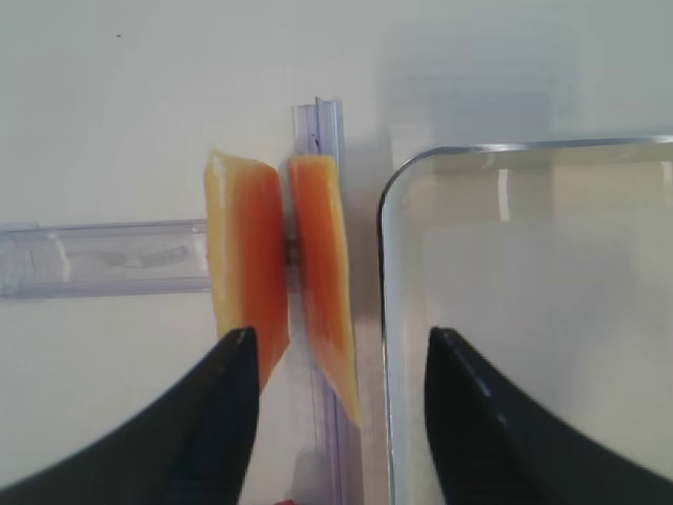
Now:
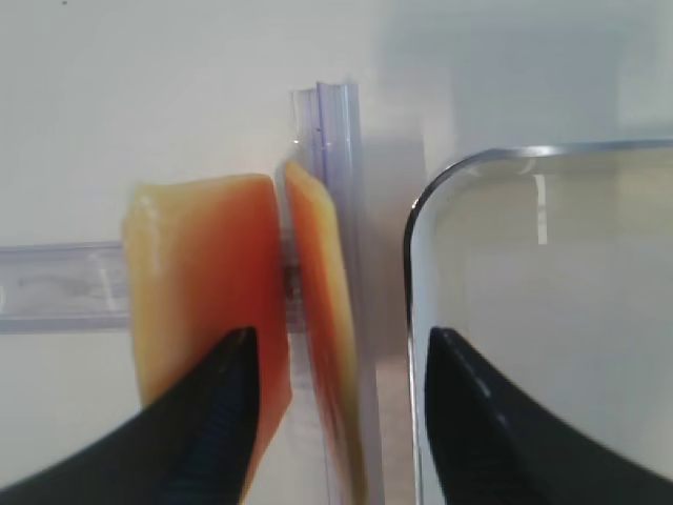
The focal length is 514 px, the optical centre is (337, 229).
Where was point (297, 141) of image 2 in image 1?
[295, 144]
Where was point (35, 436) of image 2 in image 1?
[68, 388]
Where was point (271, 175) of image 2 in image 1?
[277, 169]
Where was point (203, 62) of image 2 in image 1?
[226, 84]
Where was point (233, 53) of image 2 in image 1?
[250, 77]
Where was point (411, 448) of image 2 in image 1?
[382, 388]
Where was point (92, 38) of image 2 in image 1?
[140, 63]
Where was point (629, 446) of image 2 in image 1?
[548, 382]
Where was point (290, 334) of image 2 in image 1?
[289, 293]
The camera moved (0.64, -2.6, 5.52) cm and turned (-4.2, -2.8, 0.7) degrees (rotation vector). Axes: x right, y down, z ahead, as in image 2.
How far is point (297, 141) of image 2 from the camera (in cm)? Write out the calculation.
In image 1: (295, 144)
Lens distortion: small
Corrected for the turn = (295, 144) rotated by (4.2, 2.8, -0.7) degrees = (318, 105)
Disparity in y = 105 − 141 = -36 px
Pixels from centre = 105 − 229 = -124 px
Depth = (focal length × move down − pixels from centre × move ahead) / disparity = (514 × (-2.6) − (-124) × 5.52) / (-36) = (-1336.4 − (-684.48)) / (-36) = -651.92 / (-36) = 18.1 cm
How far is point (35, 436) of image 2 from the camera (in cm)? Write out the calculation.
In image 1: (68, 388)
Lens distortion: small
Corrected for the turn = (68, 388) rotated by (4.2, 2.8, -0.7) degrees = (106, 347)
Disparity in y = 347 − 436 = -89 px
Pixels from centre = 347 − 229 = 118 px
Depth = (focal length × move down − pixels from centre × move ahead) / disparity = (514 × (-2.6) − 118 × 5.52) / (-89) = (-1336.4 − 651.36) / (-89) = -1987.76 / (-89) = 22.3 cm
